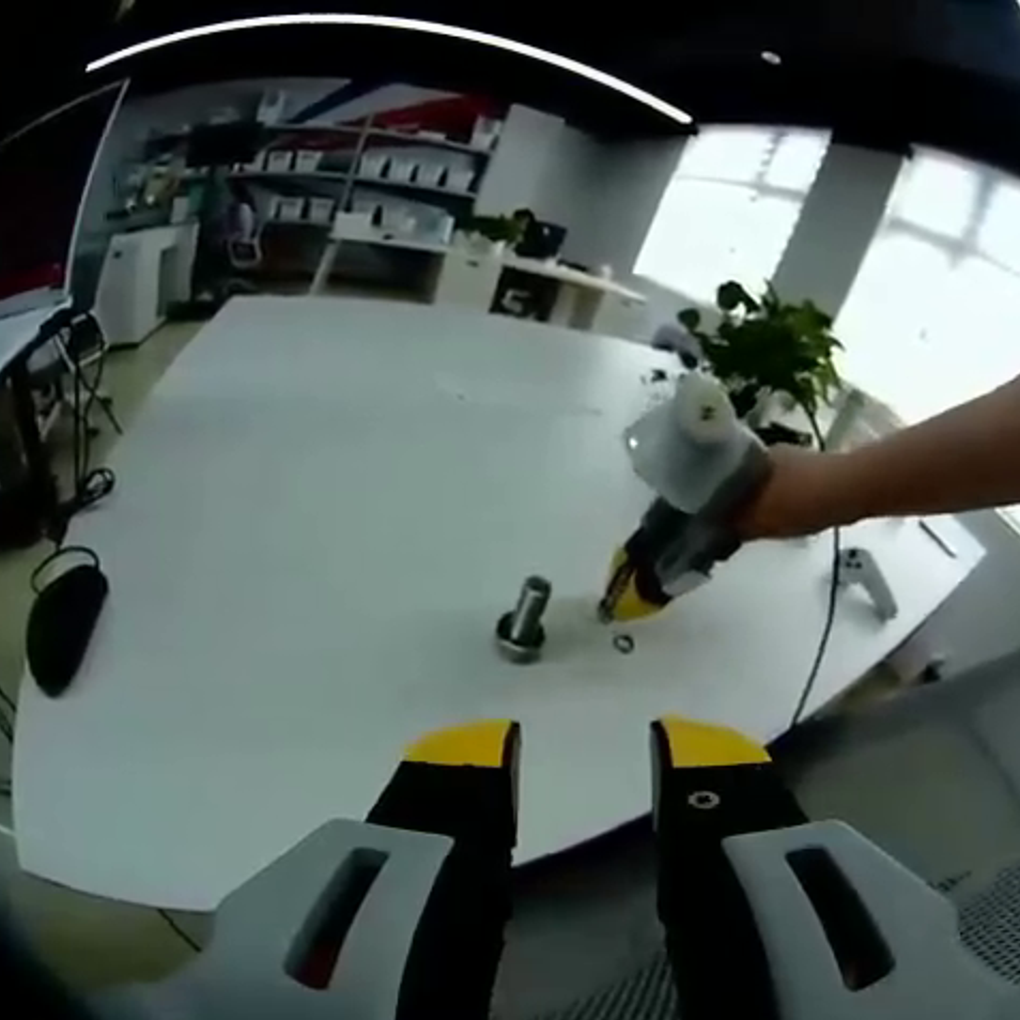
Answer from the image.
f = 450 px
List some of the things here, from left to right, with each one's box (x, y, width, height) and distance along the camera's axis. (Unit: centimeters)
1. white cabinet: [434, 250, 69, 62], 268.1 cm
2. green potted plant: [455, 212, 73, 38], 287.1 cm
3. small metal nut: [494, 612, 51, 53], 31.5 cm
4. metal bolt: [496, 575, 56, 88], 31.2 cm
5. black monitor: [515, 220, 52, 39], 328.3 cm
6. white cabinet: [590, 291, 56, 49], 339.5 cm
7. green potted plant: [678, 280, 165, 165], 93.9 cm
8. white game controller: [836, 547, 62, 75], 57.2 cm

